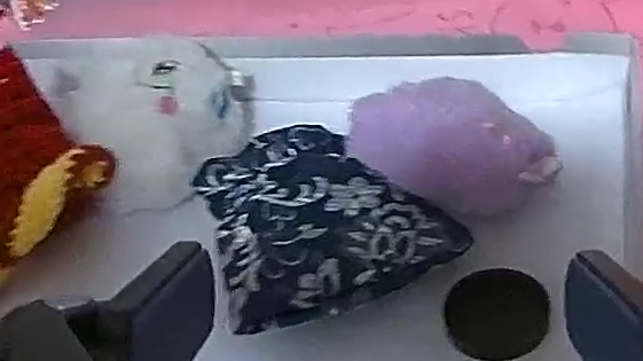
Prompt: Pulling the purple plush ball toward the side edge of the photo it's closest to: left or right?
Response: right

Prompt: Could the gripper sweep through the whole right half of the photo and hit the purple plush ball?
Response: yes

